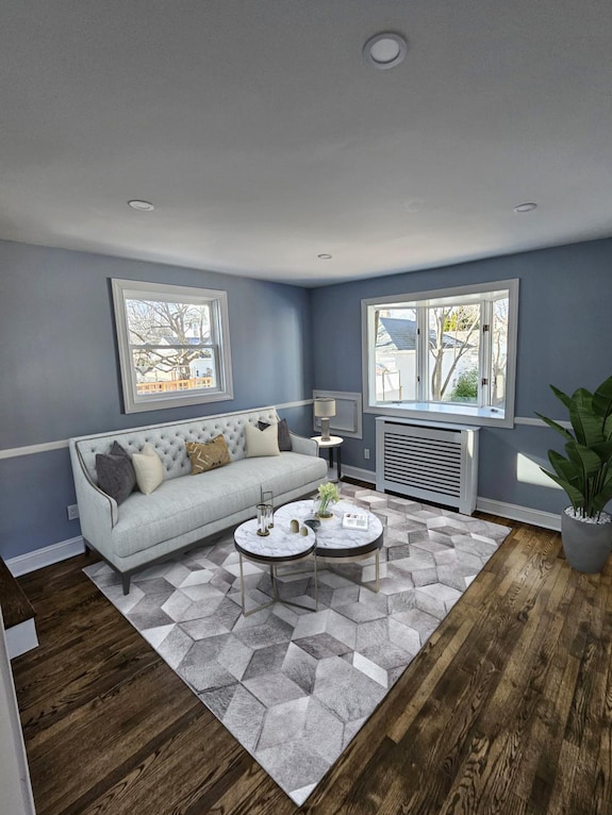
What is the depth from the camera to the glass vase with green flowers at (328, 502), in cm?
273.6
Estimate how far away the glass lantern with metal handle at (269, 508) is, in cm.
260.2
